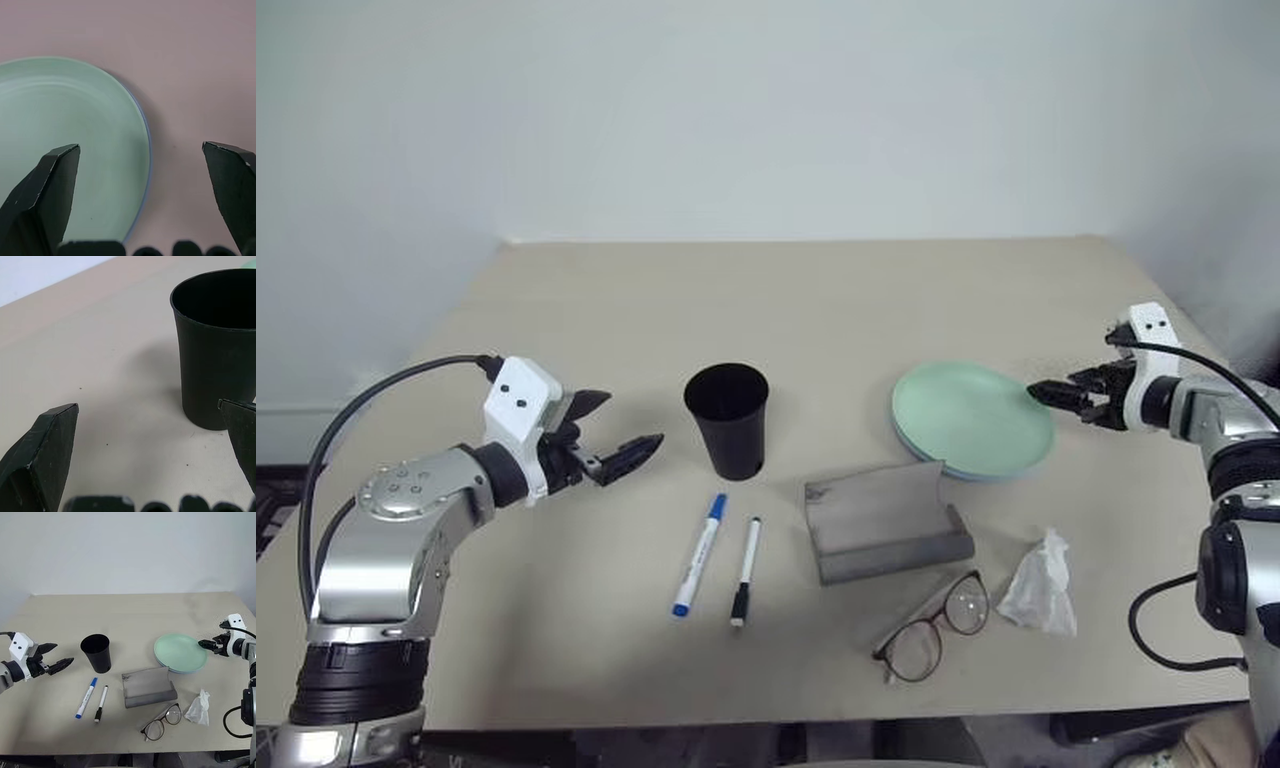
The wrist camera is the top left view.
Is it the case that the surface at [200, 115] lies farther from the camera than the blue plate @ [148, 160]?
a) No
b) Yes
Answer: b
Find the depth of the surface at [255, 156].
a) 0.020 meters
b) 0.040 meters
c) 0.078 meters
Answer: c
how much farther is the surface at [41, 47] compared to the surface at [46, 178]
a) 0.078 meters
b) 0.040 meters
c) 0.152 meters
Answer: c
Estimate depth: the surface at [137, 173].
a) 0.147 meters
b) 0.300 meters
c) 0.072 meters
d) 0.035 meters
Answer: a
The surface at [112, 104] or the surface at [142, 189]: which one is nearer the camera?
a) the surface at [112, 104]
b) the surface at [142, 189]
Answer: b
